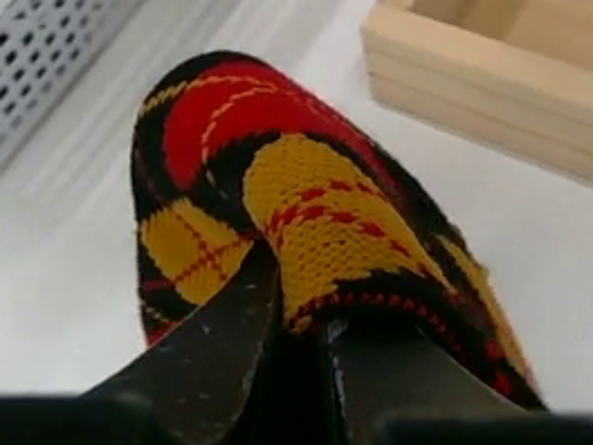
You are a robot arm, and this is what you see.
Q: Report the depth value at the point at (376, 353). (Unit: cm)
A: 9.2
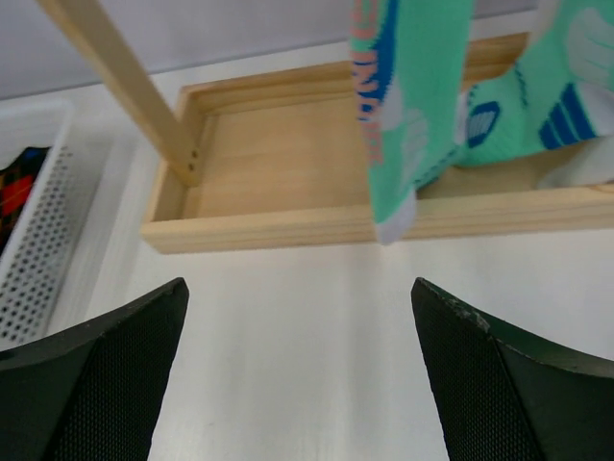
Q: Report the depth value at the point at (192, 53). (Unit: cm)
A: 64.7
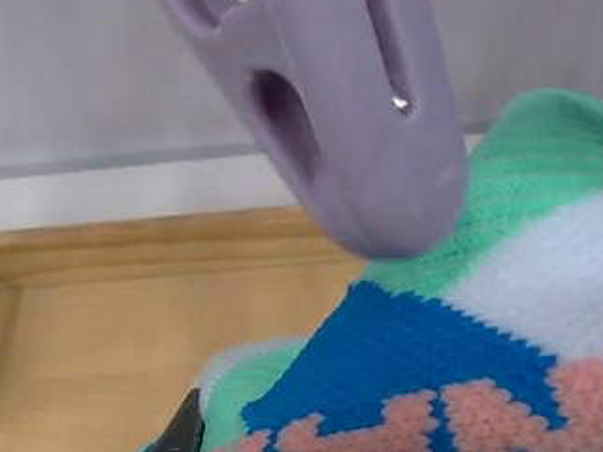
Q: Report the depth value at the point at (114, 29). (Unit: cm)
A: 57.6
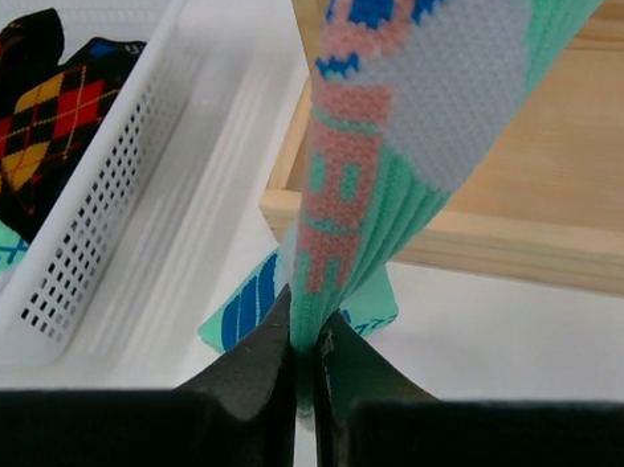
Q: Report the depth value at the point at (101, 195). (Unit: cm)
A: 37.2
